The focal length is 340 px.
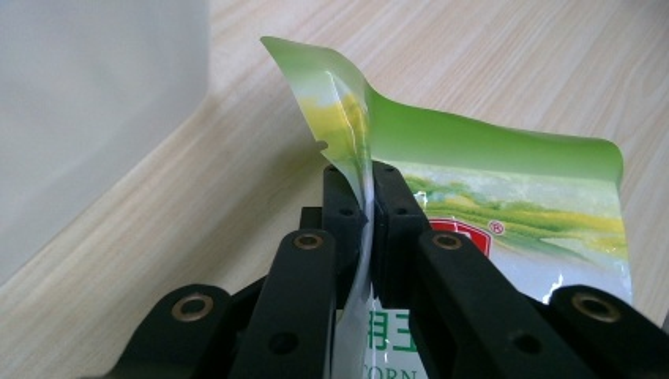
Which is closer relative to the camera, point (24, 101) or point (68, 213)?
point (24, 101)

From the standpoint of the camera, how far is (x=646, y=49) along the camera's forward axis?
21.7cm

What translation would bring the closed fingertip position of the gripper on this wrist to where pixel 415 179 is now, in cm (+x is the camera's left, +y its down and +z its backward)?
(-2.5, -0.7, -3.7)

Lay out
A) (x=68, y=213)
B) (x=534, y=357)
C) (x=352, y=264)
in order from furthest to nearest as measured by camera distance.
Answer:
(x=68, y=213)
(x=352, y=264)
(x=534, y=357)

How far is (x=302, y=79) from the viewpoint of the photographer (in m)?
0.103

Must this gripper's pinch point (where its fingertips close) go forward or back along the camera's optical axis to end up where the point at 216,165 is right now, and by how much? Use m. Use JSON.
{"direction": "forward", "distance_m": 0.028}

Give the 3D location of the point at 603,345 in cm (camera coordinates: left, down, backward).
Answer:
(-4.1, 2.4, -5.2)

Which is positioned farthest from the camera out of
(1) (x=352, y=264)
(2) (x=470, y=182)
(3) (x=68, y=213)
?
(2) (x=470, y=182)

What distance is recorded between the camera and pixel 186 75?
113 millimetres

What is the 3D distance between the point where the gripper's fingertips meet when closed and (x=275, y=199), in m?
0.046

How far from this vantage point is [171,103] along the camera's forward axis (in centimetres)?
11.9

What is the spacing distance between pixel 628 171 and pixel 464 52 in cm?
11.2

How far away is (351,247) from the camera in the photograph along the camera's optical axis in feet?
0.280

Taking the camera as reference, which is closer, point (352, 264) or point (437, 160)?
point (352, 264)

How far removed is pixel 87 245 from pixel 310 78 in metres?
0.100

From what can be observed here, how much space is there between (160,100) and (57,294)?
0.076 m

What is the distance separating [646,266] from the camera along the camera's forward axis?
175mm

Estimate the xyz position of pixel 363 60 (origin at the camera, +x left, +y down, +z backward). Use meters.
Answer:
(-0.014, -0.063, -0.167)

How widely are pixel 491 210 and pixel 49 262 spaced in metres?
0.176

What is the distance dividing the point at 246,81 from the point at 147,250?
0.081 metres

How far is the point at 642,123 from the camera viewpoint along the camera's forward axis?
0.199 meters

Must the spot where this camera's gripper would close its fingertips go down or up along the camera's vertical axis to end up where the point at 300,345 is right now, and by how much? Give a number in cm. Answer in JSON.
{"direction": "down", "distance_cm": 2.1}

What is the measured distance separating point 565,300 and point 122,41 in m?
0.104

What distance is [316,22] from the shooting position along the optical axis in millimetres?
167

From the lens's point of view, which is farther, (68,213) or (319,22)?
(319,22)

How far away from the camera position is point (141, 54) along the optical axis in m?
0.084

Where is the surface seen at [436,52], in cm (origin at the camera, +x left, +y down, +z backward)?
(-5.3, -7.1, -17.8)
